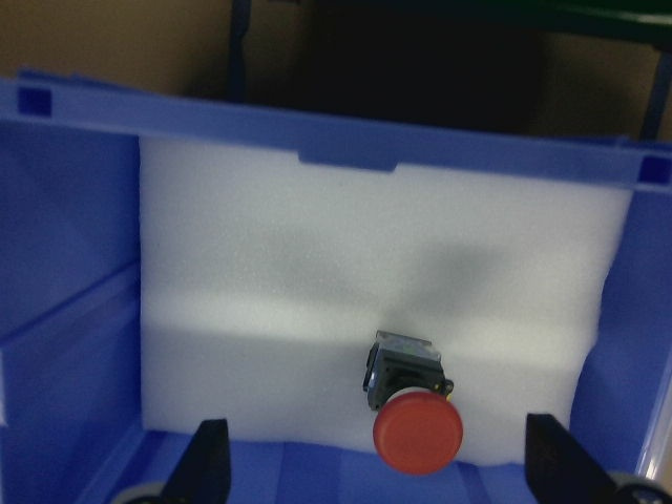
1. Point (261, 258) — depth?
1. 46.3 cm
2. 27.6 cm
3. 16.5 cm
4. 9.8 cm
2
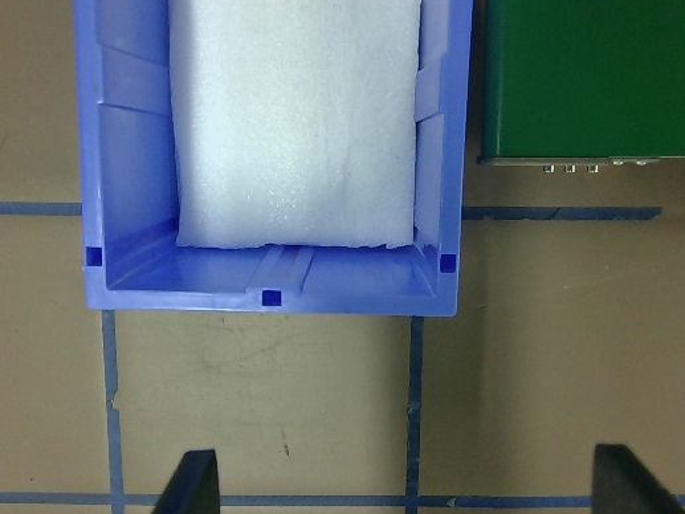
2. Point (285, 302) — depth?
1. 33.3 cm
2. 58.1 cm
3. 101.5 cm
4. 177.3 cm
1
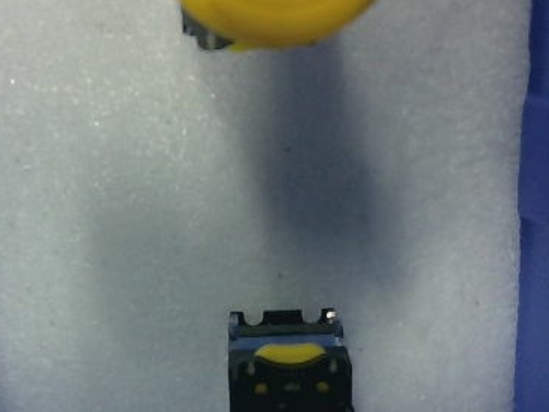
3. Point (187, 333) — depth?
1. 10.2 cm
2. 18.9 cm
2
